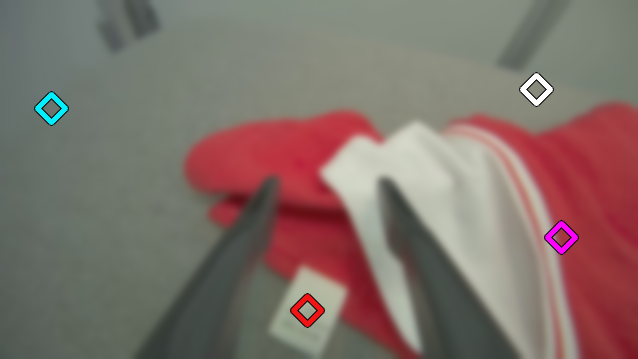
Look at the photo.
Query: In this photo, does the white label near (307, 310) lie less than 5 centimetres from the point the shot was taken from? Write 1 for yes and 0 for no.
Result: 0
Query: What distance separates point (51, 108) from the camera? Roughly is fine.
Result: 20 centimetres.
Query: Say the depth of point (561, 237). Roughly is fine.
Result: 11 centimetres.
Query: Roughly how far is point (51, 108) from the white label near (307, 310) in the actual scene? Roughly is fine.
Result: 27 centimetres.
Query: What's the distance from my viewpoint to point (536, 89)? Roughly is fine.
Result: 28 centimetres.
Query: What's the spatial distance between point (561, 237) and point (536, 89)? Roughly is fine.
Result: 26 centimetres.
